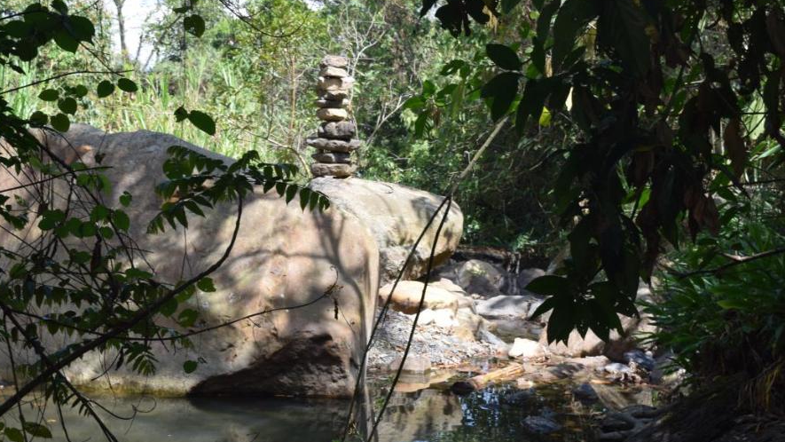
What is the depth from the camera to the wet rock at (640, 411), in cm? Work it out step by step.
Edges: (621, 410), (658, 415)
Actual size across the view ≈ 27.8 cm
Size in the image = √((658 − 621)² + (415 − 410)²) = 37 px
Focal length ≈ 1090 px
Distance from the camera = focal length × actual size / size in the image = 1090 × 27.8 / 37 = 819.0 cm
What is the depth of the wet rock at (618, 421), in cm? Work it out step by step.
Edges: (599, 423), (637, 422)
Actual size across the view ≈ 27.9 cm
Size in the image = √((637 − 599)² + (423 − 422)²) = 38 px
Distance from the camera = focal length × actual size / size in the image = 1090 × 27.9 / 38 = 800.3 cm
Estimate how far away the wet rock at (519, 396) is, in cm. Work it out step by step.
Edges: (500, 398), (537, 397)
Actual size across the view ≈ 33.6 cm
Size in the image = √((537 − 500)² + (398 − 397)²) = 37 px
Distance from the camera = focal length × actual size / size in the image = 1090 × 33.6 / 37 = 989.8 cm
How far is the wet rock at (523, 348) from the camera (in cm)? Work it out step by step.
Edges: (510, 347), (544, 351)
Actual size across the view ≈ 38.1 cm
Size in the image = √((544 − 510)² + (351 − 347)²) = 34 px
Distance from the camera = focal length × actual size / size in the image = 1090 × 38.1 / 34 = 1221.4 cm
